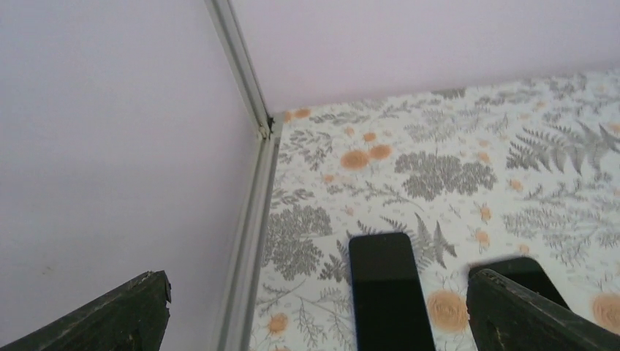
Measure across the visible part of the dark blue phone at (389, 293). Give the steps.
Actual size ≈ 7.1 cm
Edge pixels: (353, 297), (421, 290)
Size in pixels = √((421 − 353)² + (297 − 290)²) = 68 px
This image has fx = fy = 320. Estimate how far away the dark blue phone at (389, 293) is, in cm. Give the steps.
Distance = focal length × actual size / size in pixels = 320 × 7.1 / 68 = 33.4 cm
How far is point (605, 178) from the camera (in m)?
0.380
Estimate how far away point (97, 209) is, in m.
0.227
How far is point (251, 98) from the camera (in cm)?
57.0
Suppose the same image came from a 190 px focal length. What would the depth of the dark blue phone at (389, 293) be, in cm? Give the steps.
Distance = focal length × actual size / size in pixels = 190 × 7.1 / 68 = 19.8 cm
